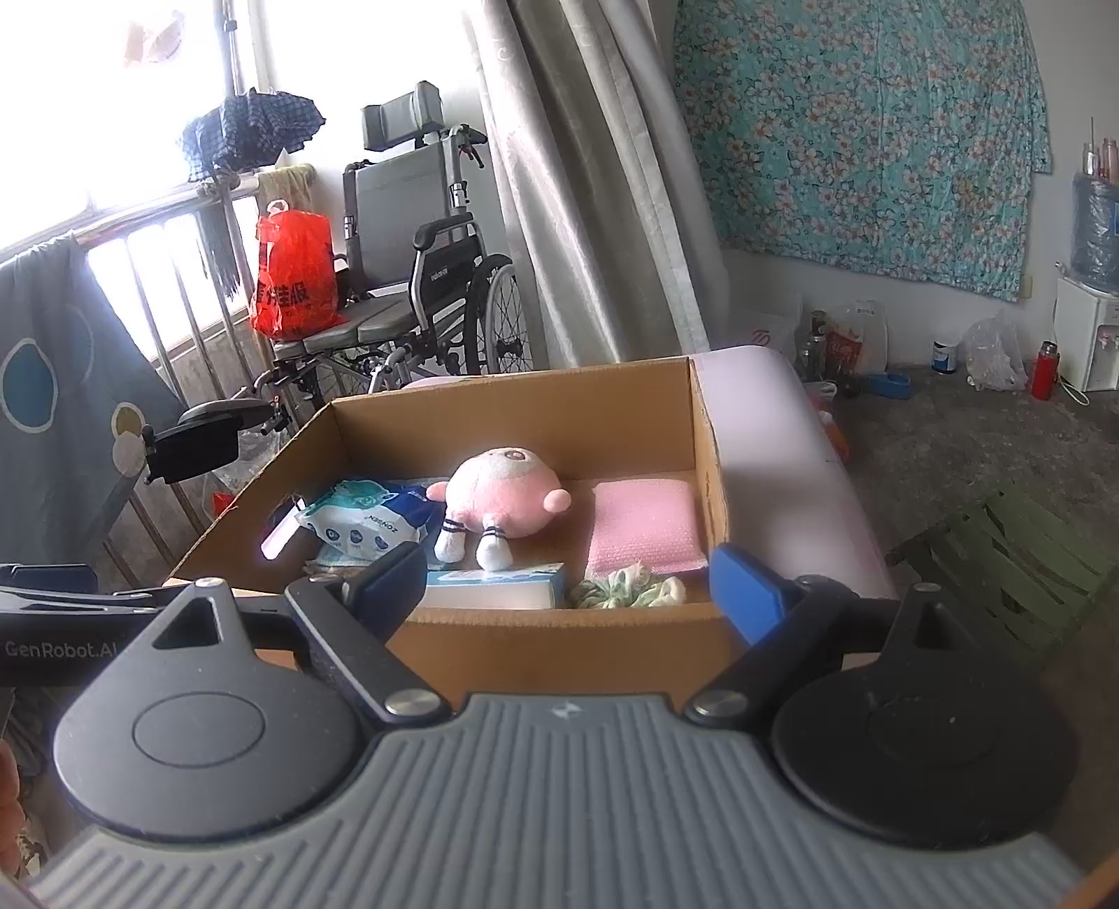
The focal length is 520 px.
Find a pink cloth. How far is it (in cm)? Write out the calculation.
Location: (643, 521)
Edges: (592, 529), (697, 525)
Span in pixels = sqrt((697 - 592)^2 + (529 - 525)^2) = 105 px
True span ≈ 8.5 cm
Distance from the camera = focal length * true span / span in pixels = 520 * 8.5 / 105 = 42.1 cm
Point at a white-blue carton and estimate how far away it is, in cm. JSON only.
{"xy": [497, 588], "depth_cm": 35.5}
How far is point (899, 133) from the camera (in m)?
1.168
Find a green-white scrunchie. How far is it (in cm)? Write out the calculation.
Location: (623, 595)
Edges: (574, 589), (682, 582)
Span in pixels = sqrt((682 - 574)^2 + (589 - 582)^2) = 108 px
True span ≈ 7.8 cm
Distance from the camera = focal length * true span / span in pixels = 520 * 7.8 / 108 = 37.6 cm
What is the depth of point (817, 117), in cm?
122.6
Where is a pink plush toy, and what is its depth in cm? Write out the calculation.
Location: (506, 494)
Edges: (437, 557), (540, 458)
Span in pixels = sqrt((540 - 437)^2 + (557 - 458)^2) = 143 px
True span ≈ 12.3 cm
Distance from the camera = focal length * true span / span in pixels = 520 * 12.3 / 143 = 44.7 cm
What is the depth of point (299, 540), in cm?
45.8
